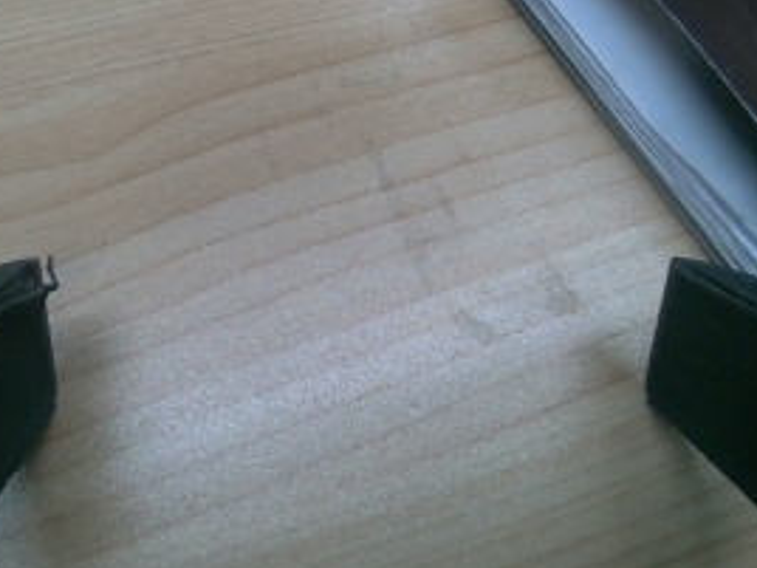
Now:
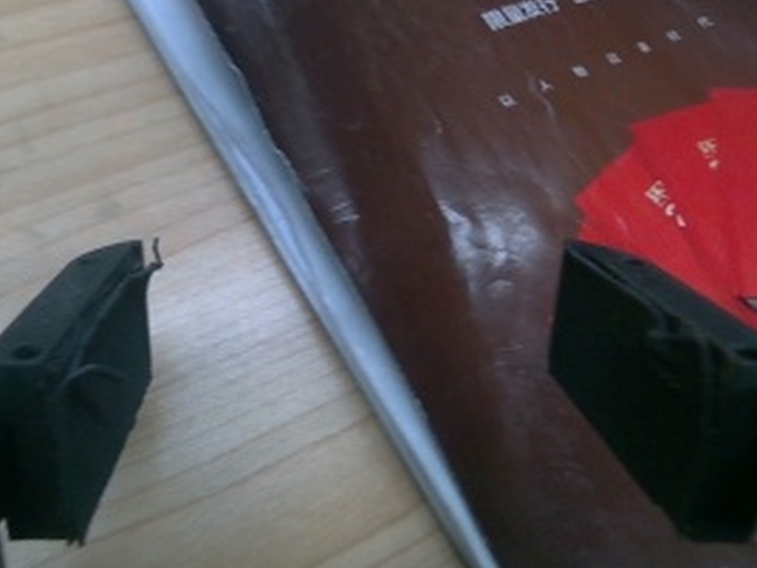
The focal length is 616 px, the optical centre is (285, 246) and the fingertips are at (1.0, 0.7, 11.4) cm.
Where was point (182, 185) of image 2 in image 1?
[648, 271]
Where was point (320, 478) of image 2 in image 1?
out of view
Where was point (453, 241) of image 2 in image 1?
out of view
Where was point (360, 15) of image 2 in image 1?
out of view
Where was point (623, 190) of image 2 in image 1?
out of view
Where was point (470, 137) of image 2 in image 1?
out of view
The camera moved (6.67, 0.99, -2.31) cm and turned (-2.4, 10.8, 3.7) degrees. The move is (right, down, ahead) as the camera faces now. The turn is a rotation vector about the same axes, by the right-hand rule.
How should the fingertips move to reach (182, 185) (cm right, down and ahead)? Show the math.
In image 1: (648, 271)
Lens distortion: small
With the camera's turn undone = (648, 271) rotated by (2.4, -10.8, -3.7) degrees = (506, 226)
Disparity in x = 506 - 182 = 324 px
Pixels from centre = 506 - 285 = 221 px
Depth = (focal length · move right - pixels from centre · move ahead) / disparity = (616 · 6.67 - 221 · (-2.31)) / 324 = (4108.72 - (-510.51)) / 324 = 4619.23 / 324 = 14.3 cm
Right of the camera = (x - centre x) · depth / focal length = (182 - 285) · 14.3 / 616 = -2.4 cm
Down from the camera = (y - centre y) · depth / focal length = (185 - 246) · 14.3 / 616 = -1.4 cm
Offset = (right, down, depth) - fingertips = (-2.4, -1.4, 14.3) - (1.0, 0.7, 11.4) = (-3.4, -2.1, 2.9) cm
Between the fingers? no
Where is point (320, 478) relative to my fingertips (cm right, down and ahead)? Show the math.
In image 1: out of view, so can't triangulate
Depth ≈ 12.0 cm
Right of the camera = (x - centre x) · depth / focal length = (320 - 285) · 12.0 / 616 = 0.7 cm
Down from the camera = (y - centre y) · depth / focal length = (478 - 246) · 12.0 / 616 = 4.5 cm
Offset = (right, down, depth) - fingertips = (0.7, 4.5, 12.0) - (1.0, 0.7, 11.4) = (-0.3, 3.8, 0.6) cm
Between the fingers? no
